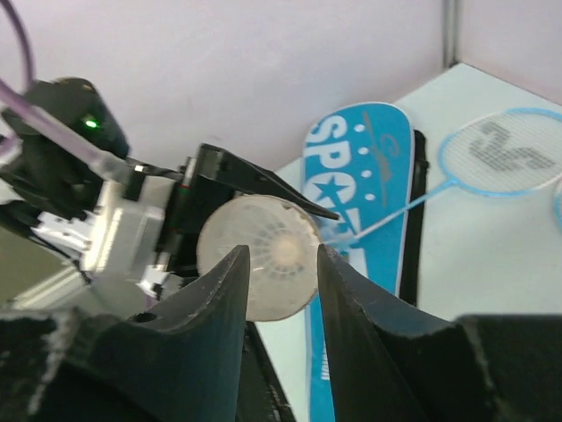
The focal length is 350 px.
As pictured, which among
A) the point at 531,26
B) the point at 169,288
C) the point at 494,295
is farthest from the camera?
the point at 531,26

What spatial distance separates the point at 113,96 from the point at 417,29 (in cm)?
67.0

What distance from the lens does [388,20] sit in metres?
0.75

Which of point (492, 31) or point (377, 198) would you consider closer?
point (377, 198)

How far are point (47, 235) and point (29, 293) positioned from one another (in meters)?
0.47

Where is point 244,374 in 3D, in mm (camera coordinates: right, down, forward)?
(-57, 255, 543)

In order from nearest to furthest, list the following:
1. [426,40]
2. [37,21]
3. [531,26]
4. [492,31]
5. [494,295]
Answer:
[494,295] → [37,21] → [531,26] → [492,31] → [426,40]

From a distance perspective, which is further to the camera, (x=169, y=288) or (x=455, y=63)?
(x=455, y=63)

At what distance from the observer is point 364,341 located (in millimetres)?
65

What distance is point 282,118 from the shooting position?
807 mm

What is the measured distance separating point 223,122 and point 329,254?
67.9 centimetres

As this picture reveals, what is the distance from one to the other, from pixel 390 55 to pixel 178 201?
75.0 cm

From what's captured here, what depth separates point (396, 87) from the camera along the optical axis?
2.862 ft

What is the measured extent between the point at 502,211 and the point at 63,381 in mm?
652

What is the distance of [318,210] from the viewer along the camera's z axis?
0.901 ft

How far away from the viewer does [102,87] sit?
2.051 feet

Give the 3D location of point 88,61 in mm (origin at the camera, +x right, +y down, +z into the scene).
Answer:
(-327, -254, 592)

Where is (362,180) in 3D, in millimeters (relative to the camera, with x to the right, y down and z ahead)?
(161, -61, 692)

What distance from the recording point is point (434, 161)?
0.67 meters

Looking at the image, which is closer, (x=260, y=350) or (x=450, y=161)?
(x=260, y=350)

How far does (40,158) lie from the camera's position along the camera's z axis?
229 mm

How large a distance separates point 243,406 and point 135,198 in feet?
1.47

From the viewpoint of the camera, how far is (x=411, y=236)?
58.4 cm
